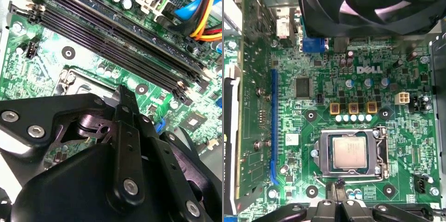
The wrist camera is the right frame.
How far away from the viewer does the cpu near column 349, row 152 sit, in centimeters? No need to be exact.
18 cm.
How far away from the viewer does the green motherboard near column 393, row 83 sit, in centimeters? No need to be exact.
18 cm.
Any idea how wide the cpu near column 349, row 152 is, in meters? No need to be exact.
0.03 m.
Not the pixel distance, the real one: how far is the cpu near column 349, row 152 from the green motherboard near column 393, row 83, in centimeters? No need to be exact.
8 cm.
